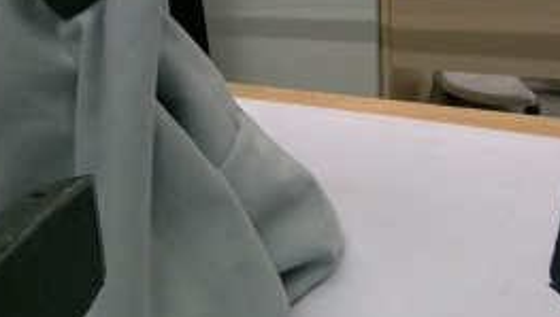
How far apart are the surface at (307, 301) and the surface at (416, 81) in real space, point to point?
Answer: 1.79 m
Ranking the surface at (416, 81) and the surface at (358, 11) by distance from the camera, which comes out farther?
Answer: the surface at (416, 81)
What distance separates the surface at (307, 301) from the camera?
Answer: 0.27 m
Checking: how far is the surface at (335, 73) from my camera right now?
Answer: 1.73 m
